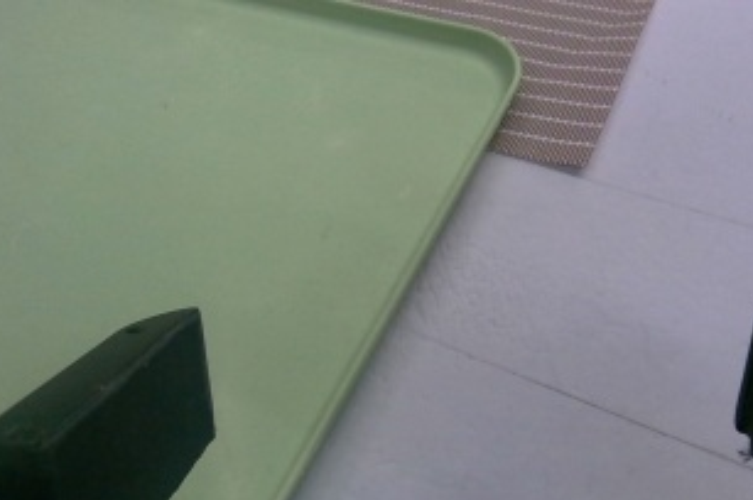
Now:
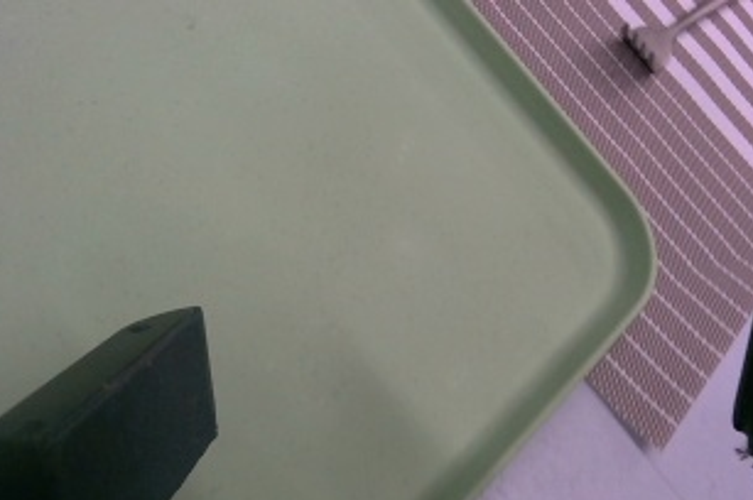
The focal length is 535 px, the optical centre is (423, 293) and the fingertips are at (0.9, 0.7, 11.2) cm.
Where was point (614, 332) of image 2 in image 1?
[495, 118]
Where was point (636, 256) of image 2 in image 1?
[506, 65]
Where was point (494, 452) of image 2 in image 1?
[443, 226]
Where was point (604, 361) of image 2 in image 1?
[509, 136]
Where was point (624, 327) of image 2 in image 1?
[503, 111]
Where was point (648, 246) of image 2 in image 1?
[511, 54]
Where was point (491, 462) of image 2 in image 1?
[442, 232]
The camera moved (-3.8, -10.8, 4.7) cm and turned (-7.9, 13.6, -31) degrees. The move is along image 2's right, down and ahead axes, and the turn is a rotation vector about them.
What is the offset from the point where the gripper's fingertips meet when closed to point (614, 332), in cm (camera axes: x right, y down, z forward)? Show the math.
In image 1: (495, 118)
Lens distortion: small
Corrected for the turn = (495, 118) rotated by (7.9, -13.6, 31) degrees = (476, 72)
Shift in y = 72 - 332 = -260 px
Pixels from centre = 72 - 293 = -221 px
Depth = (focal length * move down - pixels from centre * move ahead) / shift = (535 * (-10.8) - (-221) * 4.7) / (-260) = (-5778 - (-1038.7)) / (-260) = -4739.3 / (-260) = 18.2 cm
Right of the camera = (x - centre x) * depth / focal length = (614 - 423) * 18.2 / 535 = 6.5 cm
Down from the camera = (y - centre y) * depth / focal length = (332 - 293) * 18.2 / 535 = 1.3 cm
Offset = (right, down, depth) - fingertips = (6.5, 1.3, 18.2) - (0.9, 0.7, 11.2) = (5.6, 0.6, 7.0) cm
Would closing now pinch that exact spot? no
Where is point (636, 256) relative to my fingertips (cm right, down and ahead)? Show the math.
In image 1: (506, 65)
Lens distortion: small
Corrected for the turn = (506, 65) rotated by (7.9, -13.6, 31) degrees = (514, 31)
Shift in y = 31 - 256 = -225 px
Pixels from centre = 31 - 293 = -262 px
Depth = (focal length * move down - pixels from centre * move ahead) / shift = (535 * (-10.8) - (-262) * 4.7) / (-225) = (-5778 - (-1231.4)) / (-225) = -4546.6 / (-225) = 20.2 cm
Right of the camera = (x - centre x) * depth / focal length = (636 - 423) * 20.2 / 535 = 8.0 cm
Down from the camera = (y - centre y) * depth / focal length = (256 - 293) * 20.2 / 535 = -1.4 cm
Offset = (right, down, depth) - fingertips = (8.0, -1.4, 20.2) - (0.9, 0.7, 11.2) = (7.1, -2.1, 9.0) cm
Would closing now pinch that exact spot? no
